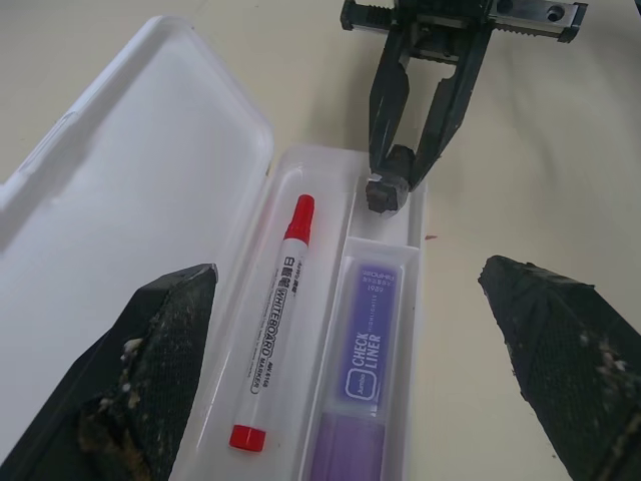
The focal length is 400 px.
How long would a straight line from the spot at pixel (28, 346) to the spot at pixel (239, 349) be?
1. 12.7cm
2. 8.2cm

2

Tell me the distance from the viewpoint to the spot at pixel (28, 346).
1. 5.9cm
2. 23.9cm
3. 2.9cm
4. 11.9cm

4

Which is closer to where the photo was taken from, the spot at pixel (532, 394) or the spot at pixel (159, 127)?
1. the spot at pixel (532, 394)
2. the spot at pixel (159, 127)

1

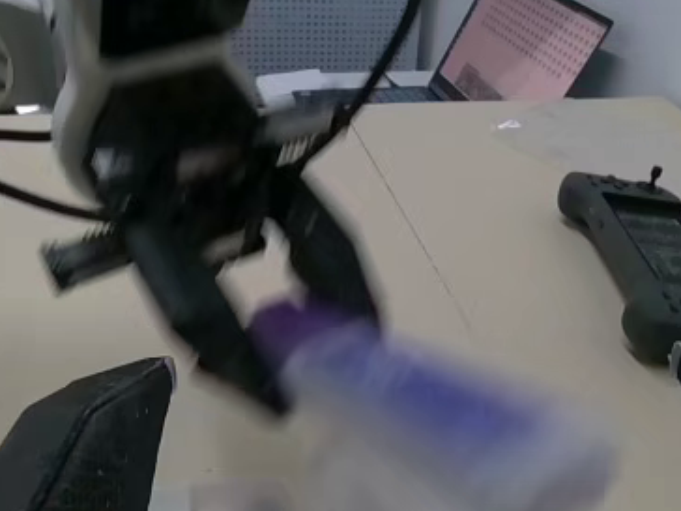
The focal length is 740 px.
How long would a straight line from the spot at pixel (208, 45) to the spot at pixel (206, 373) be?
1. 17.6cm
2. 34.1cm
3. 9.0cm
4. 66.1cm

3

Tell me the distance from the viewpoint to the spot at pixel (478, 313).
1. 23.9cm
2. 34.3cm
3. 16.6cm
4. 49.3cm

4

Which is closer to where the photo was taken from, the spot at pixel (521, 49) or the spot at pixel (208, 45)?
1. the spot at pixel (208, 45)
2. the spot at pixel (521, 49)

1

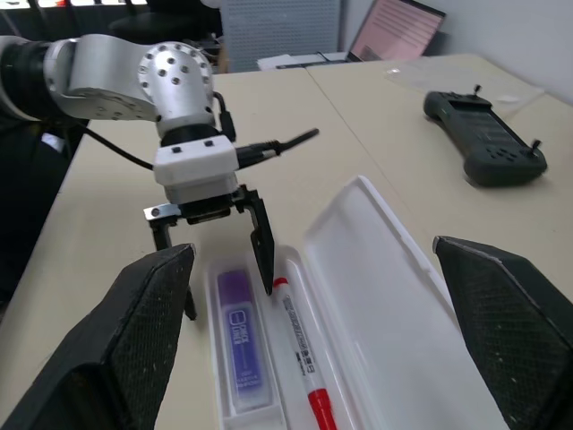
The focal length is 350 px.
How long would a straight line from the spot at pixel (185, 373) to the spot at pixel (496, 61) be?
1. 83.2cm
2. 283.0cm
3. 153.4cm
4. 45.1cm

1

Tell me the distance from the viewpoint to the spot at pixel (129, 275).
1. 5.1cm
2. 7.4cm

2

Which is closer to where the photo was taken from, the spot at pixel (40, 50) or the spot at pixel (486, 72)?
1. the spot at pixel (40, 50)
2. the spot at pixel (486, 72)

1

